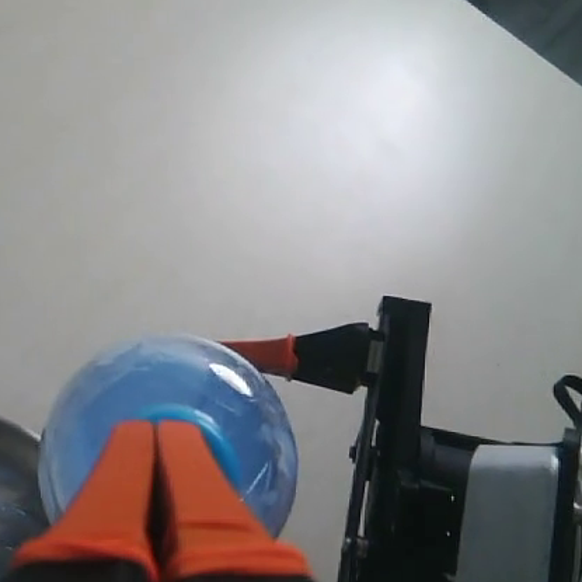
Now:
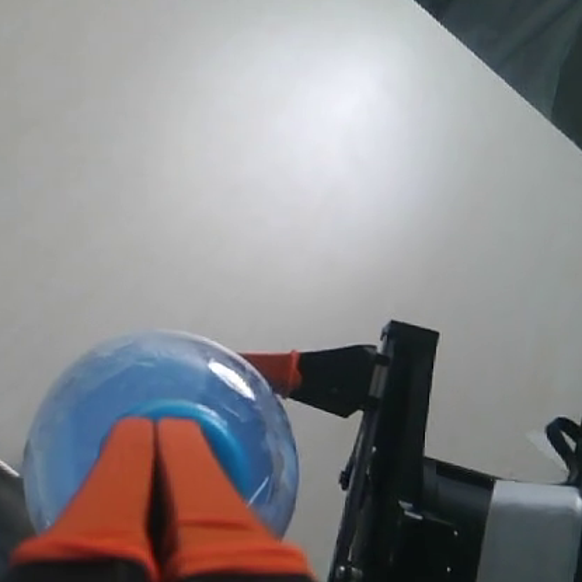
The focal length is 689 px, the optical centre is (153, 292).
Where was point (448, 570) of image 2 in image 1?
[447, 534]
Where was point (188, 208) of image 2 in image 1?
[211, 216]
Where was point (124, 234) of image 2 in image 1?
[149, 245]
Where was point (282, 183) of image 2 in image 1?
[305, 185]
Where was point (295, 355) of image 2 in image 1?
[291, 339]
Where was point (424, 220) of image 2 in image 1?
[456, 211]
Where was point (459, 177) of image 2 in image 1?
[491, 165]
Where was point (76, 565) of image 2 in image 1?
on the gripper
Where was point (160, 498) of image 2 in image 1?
on the gripper
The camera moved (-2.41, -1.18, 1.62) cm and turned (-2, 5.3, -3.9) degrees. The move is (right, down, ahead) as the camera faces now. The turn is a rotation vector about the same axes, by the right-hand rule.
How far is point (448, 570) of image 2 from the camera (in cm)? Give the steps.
In image 1: (447, 534)
Lens distortion: small
Without the rotation = (447, 534) rotated by (2, -5.3, 3.9) degrees = (356, 516)
Parallax in x = 356 − 448 = -92 px
Pixels from centre = 356 − 153 = 203 px
Depth = (focal length × move right − pixels from centre × move ahead) ÷ parallax = (689 × (-2.41) − 203 × 1.62) ÷ (-92) = (-1660.49 − 328.86) ÷ (-92) = -1989.35 ÷ (-92) = 21.6 cm
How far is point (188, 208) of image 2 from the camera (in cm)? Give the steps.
In image 1: (211, 216)
Lens distortion: small
Without the rotation = (211, 216) rotated by (2, -5.3, 3.9) degrees = (153, 194)
Parallax in x = 153 − 188 = -35 px
Pixels from centre = 153 − 153 = 0 px
Depth = (focal length × move right − pixels from centre × move ahead) ÷ parallax = (689 × (-2.41) − 0 × 1.62) ÷ (-35) = (-1660.49 − 0) ÷ (-35) = -1660.49 ÷ (-35) = 47.4 cm
